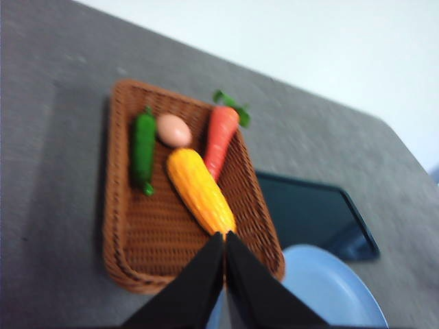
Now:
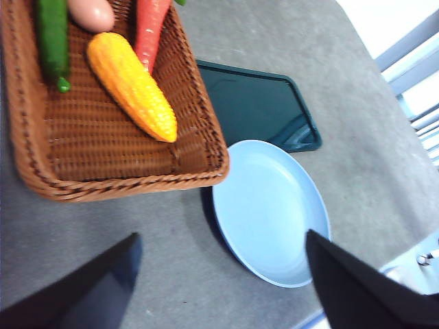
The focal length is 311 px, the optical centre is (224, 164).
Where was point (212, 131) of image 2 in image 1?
[268, 234]
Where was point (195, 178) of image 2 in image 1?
hidden
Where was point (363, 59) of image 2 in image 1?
[415, 172]
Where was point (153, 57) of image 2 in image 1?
[219, 169]
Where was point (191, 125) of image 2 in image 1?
[248, 227]
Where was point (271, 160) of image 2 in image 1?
[327, 269]
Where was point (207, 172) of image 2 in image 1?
hidden
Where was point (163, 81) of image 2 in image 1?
[226, 188]
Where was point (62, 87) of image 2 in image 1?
[147, 191]
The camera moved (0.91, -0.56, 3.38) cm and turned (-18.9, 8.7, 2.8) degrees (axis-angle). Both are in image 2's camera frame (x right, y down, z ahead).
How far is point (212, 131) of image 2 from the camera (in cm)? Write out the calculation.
In image 1: (268, 234)
Lens distortion: small
With the camera's turn undone = (268, 234) rotated by (18.9, -8.7, -2.8) degrees = (221, 129)
Parallax in x = 221 - 212 = 9 px, too small to triangulate
Depth by eye ≈ 35.4 cm
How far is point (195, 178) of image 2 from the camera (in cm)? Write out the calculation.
In image 1: hidden, so can't triangulate
Depth by eye ≈ 30.7 cm
